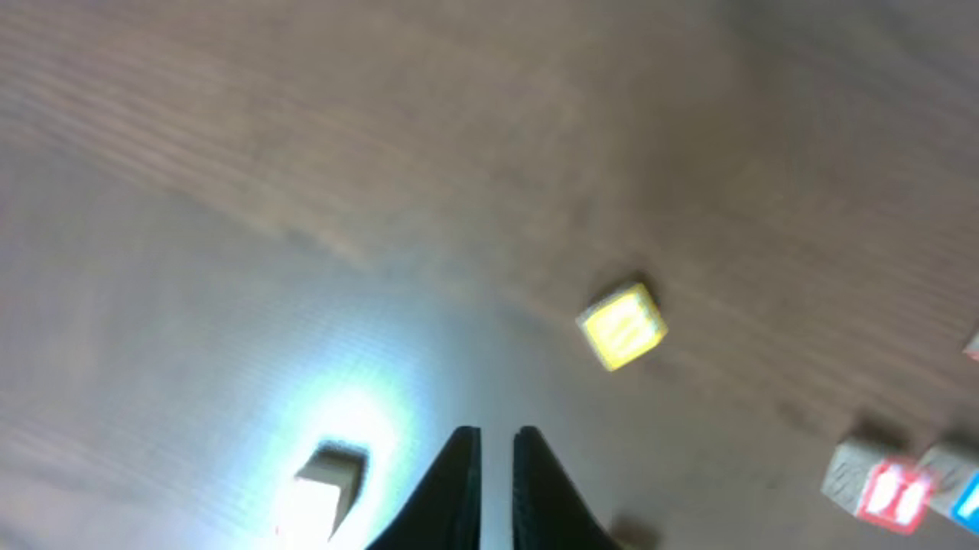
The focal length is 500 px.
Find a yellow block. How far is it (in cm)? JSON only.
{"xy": [623, 326], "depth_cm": 25.5}
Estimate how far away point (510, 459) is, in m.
0.29
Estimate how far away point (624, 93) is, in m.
0.28
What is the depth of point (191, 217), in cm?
29.5
